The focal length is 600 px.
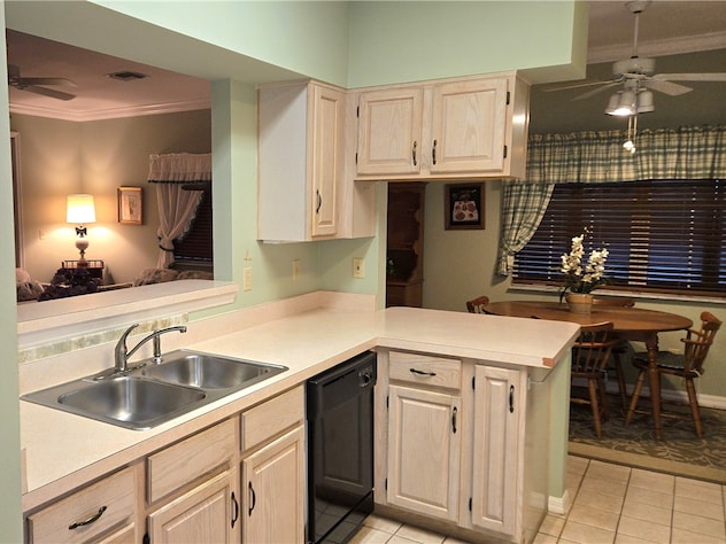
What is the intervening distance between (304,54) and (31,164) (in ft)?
18.1

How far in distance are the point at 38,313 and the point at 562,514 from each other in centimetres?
252

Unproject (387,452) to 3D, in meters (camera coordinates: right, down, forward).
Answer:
(0.11, 0.83, 2.74)

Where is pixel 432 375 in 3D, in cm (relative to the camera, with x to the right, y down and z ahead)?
(30, 45, 259)

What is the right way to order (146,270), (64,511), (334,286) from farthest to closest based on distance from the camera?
(146,270), (334,286), (64,511)

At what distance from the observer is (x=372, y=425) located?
2.75 meters

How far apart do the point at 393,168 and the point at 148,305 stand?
4.37 ft

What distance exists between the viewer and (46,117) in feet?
22.9

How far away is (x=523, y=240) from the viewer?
211 inches

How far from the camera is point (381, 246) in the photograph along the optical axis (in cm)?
337

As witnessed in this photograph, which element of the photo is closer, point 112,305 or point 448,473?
point 112,305

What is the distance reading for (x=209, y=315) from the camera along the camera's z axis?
265 cm

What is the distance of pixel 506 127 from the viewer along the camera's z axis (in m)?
2.68

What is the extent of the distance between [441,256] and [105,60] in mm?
3363

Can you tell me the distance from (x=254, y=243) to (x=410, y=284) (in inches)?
120

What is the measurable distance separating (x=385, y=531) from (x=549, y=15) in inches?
95.2

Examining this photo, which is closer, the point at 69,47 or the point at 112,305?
the point at 112,305

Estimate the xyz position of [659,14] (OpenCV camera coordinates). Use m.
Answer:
(1.99, -1.73, 4.02)

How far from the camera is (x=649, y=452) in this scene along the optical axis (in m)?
3.75

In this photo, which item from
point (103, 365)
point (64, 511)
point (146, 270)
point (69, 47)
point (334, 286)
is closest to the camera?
point (64, 511)

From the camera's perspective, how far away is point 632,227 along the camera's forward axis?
16.2 ft

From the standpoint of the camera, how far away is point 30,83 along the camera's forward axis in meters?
4.53

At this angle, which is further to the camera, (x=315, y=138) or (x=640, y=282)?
(x=640, y=282)
